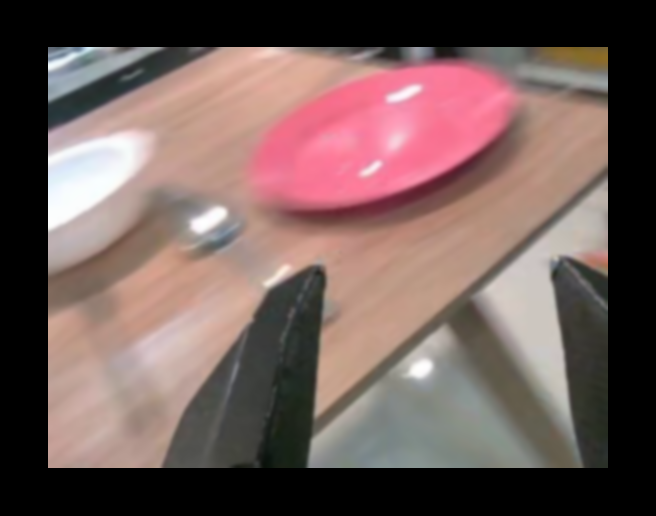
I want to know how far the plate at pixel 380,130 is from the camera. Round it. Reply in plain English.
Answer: Around 47 centimeters.
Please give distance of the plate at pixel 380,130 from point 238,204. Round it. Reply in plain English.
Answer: Straight line: 13 centimeters.
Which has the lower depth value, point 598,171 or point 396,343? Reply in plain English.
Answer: Point 396,343, it seems.
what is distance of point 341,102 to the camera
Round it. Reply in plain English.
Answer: 52 centimeters or so.
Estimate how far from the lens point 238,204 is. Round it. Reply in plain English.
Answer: It's about 46 centimeters away.
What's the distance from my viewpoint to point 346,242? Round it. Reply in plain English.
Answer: Its depth is about 37 centimeters.
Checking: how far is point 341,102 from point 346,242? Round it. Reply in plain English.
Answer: Just about 20 centimeters.
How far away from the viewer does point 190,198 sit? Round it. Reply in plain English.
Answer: 50 centimeters, roughly.
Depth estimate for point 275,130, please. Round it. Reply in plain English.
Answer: About 50 centimeters.
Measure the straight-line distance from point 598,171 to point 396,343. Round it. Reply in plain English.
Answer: About 16 centimeters.
